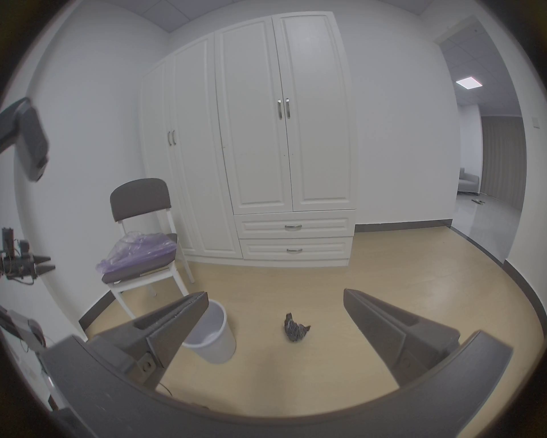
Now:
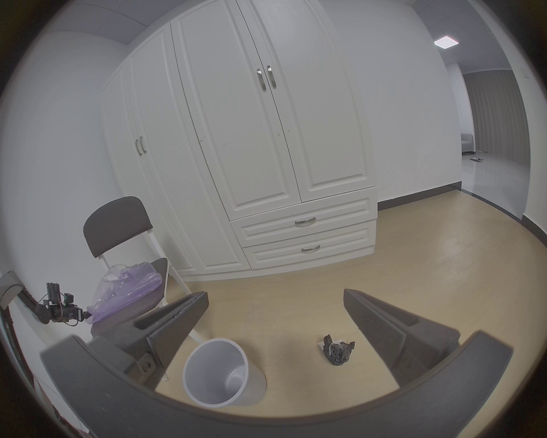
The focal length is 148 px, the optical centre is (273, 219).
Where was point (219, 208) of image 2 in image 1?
[227, 203]
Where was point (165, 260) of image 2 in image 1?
[175, 235]
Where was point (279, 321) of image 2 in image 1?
[256, 302]
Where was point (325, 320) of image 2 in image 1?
[293, 308]
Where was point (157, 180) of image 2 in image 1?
[180, 170]
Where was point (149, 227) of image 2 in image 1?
[169, 206]
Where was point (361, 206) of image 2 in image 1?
[341, 223]
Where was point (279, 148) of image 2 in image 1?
[283, 166]
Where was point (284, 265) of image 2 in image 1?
[270, 260]
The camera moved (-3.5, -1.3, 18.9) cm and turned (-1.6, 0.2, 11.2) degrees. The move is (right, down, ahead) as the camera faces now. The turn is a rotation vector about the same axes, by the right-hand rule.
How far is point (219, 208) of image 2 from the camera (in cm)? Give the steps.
Same point in image 1: (227, 203)
Lens distortion: small
With the camera's turn undone = (227, 203) rotated by (1.6, -0.2, -11.2) degrees = (224, 208)
Parallax in x = 224 - 219 = 5 px, too small to triangulate
Depth by eye: about 77.4 cm
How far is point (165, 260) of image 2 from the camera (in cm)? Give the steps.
Same point in image 1: (175, 235)
Lens distortion: too large to triangulate
Depth by eye: about 61.9 cm
